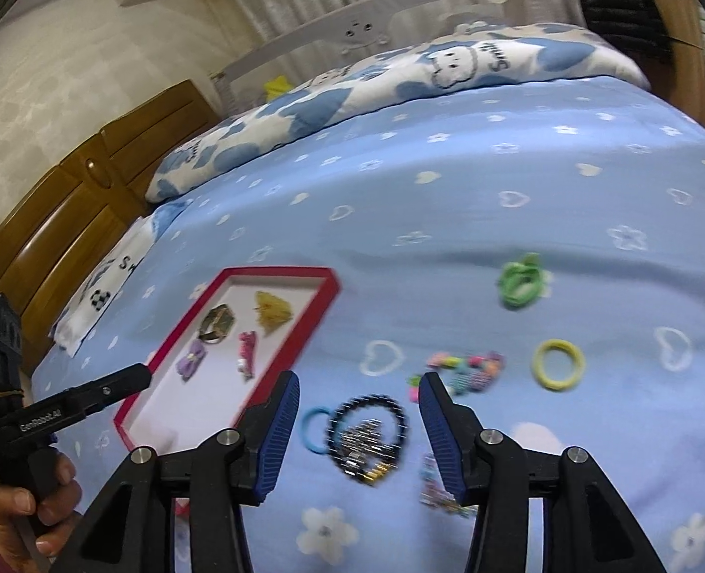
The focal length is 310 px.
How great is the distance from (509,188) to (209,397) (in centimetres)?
43.5

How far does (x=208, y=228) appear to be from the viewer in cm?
69.9

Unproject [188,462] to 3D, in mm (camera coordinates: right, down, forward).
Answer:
(-46, 48, 66)

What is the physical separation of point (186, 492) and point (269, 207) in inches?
23.33

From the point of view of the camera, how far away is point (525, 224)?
290 mm

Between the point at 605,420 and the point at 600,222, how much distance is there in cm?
21.7

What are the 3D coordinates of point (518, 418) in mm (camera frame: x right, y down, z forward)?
(108, 85, 165)

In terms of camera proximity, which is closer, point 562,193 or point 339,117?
point 562,193

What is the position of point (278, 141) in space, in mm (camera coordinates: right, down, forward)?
(-254, -503, 955)

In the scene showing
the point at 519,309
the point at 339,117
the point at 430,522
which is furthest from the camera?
the point at 339,117

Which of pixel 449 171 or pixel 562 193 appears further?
pixel 449 171

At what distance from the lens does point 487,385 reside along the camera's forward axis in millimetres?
194

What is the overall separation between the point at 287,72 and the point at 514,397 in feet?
5.920

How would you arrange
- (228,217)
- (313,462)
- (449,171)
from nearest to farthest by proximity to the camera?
1. (313,462)
2. (449,171)
3. (228,217)

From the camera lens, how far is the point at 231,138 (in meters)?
1.046

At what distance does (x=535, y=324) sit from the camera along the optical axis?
0.210m

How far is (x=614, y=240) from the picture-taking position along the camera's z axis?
0.726 ft

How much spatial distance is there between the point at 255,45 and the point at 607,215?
259.0 cm

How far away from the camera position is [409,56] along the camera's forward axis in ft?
2.686

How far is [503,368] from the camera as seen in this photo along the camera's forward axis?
198 mm

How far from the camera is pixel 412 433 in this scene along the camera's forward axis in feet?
0.627

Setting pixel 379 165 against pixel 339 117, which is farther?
pixel 339 117

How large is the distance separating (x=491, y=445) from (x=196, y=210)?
40.60 inches
